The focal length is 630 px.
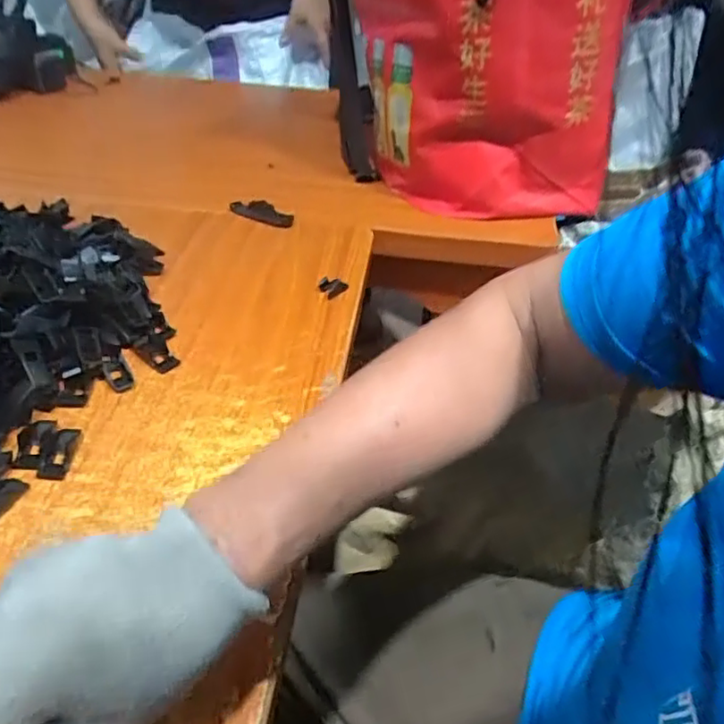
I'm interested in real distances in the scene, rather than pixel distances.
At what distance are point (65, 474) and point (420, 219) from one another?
0.49 metres

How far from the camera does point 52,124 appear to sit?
92.5cm

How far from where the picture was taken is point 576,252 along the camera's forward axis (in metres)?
0.33

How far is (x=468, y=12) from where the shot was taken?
2.045ft

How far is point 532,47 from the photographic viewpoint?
0.64m

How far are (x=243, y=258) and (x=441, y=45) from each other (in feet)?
0.99

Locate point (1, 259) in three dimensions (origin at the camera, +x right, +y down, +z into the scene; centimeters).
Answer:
(-26.7, -7.6, 45.4)

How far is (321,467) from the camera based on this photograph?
0.951ft

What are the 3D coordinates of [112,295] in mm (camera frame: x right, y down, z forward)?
(-202, -54, 500)

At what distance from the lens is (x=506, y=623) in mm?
446

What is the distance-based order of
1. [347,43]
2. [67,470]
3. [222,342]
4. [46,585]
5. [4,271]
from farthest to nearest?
[347,43], [222,342], [4,271], [67,470], [46,585]

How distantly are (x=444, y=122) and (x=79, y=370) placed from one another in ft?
1.49

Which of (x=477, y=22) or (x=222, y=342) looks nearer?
(x=222, y=342)

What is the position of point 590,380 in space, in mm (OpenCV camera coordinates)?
(130, 11, 366)

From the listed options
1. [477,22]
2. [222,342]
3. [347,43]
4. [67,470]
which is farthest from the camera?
[347,43]

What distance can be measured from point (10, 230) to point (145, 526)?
0.30 meters

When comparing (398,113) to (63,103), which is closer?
(398,113)

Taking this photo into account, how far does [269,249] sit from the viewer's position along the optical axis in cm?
64.8

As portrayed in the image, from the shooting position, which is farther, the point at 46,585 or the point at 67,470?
the point at 67,470

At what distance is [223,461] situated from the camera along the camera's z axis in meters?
0.41

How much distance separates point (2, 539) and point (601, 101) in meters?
0.69

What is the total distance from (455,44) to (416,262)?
0.731 feet

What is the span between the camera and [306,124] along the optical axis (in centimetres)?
101.5
